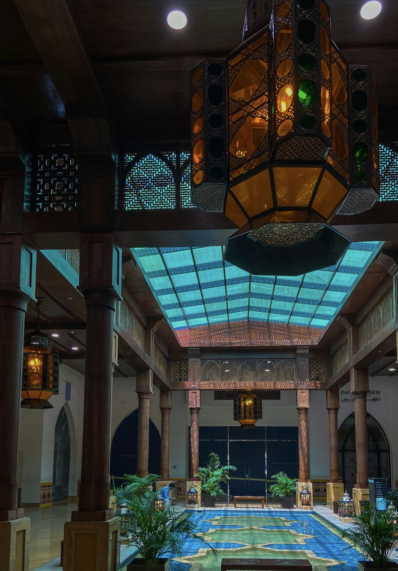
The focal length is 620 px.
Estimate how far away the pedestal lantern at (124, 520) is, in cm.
719.1
